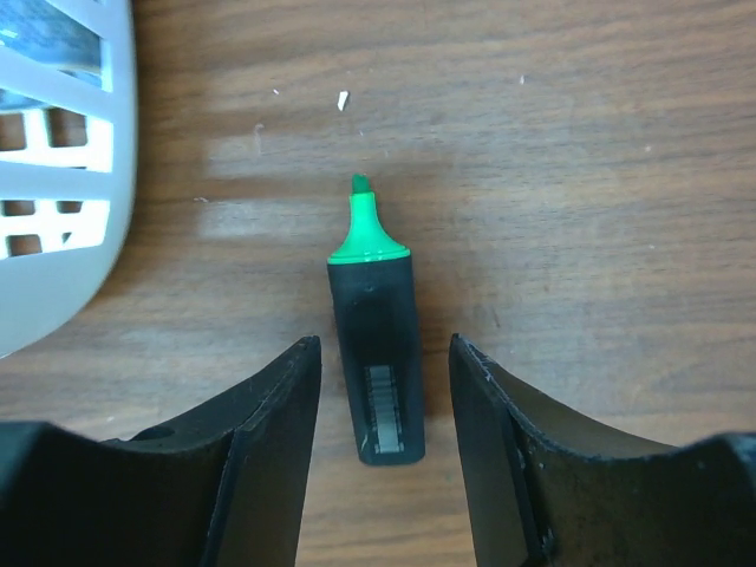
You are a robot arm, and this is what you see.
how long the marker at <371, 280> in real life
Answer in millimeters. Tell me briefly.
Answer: In the real world, the longest dimension of the marker at <371, 280> is about 99 mm.
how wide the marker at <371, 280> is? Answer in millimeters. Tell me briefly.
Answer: The span of the marker at <371, 280> from edge to edge is 26 mm.
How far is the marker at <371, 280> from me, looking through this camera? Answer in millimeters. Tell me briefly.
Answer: The estimated depth of the marker at <371, 280> from the camera is 146 mm.
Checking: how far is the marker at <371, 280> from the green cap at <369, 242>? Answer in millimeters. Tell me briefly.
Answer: distance from the marker at <371, 280> to the green cap at <369, 242> is roughly 12 mm
